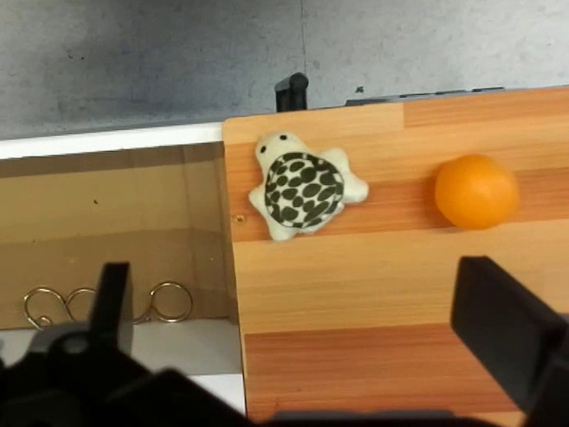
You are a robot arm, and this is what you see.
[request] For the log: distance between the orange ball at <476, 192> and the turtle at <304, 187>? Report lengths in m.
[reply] 0.093m
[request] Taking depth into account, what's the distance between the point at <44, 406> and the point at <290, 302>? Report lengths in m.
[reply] 0.289m
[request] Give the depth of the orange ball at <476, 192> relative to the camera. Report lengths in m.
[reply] 0.347m
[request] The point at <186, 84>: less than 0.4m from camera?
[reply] no
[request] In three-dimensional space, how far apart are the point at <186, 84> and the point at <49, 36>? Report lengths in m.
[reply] 0.231m
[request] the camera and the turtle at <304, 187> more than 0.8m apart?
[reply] no
